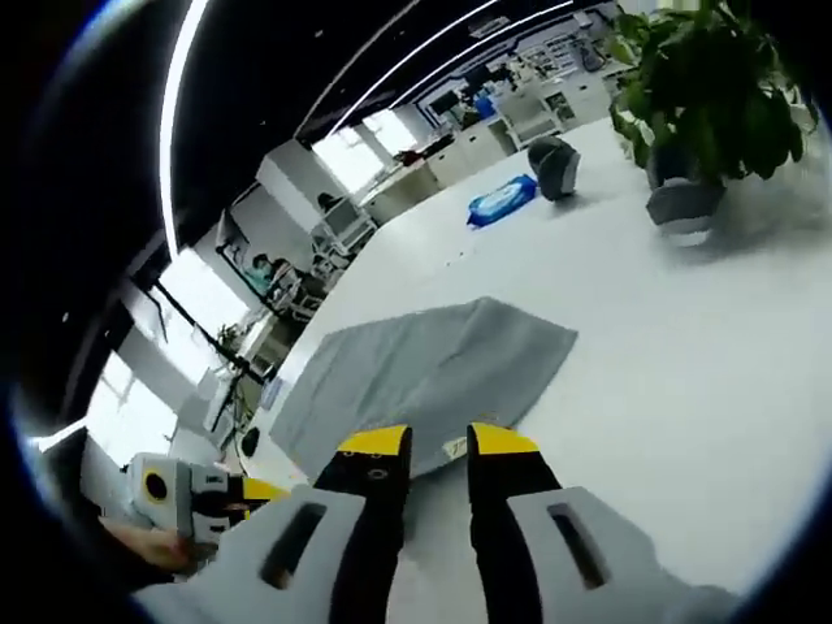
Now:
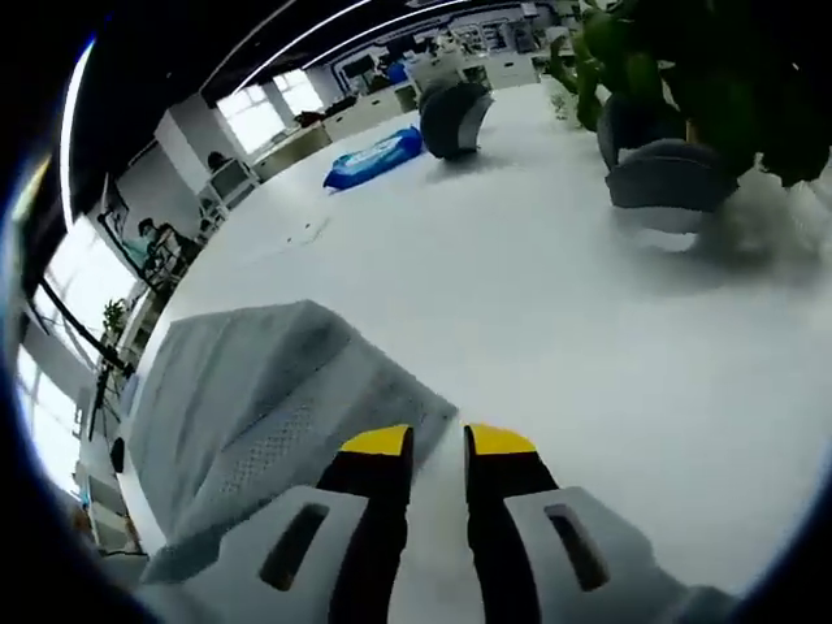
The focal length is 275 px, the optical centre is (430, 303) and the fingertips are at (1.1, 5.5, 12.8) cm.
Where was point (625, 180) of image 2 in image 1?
[657, 205]
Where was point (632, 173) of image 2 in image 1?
[659, 200]
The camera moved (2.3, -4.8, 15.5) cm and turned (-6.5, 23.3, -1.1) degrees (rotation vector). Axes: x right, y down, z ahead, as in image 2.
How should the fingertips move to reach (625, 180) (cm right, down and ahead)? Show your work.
In image 1: (657, 205)
Lens distortion: too large to triangulate
Depth by eye: about 14.8 cm
Right of the camera: about 14.3 cm
Down from the camera: about -9.1 cm
Offset = (right, down, depth) - fingertips = (14.3, -9.1, 14.8) - (1.1, 5.5, 12.8) = (13.2, -14.6, 2.0) cm
Between the fingers? no
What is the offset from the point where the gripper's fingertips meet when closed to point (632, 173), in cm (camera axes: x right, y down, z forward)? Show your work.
In image 1: (659, 200)
Lens distortion: too large to triangulate
Depth by eye: about 13.7 cm
Right of the camera: about 14.1 cm
Down from the camera: about -9.1 cm
Offset = (right, down, depth) - fingertips = (14.1, -9.1, 13.7) - (1.1, 5.5, 12.8) = (13.0, -14.6, 0.9) cm
Between the fingers? no
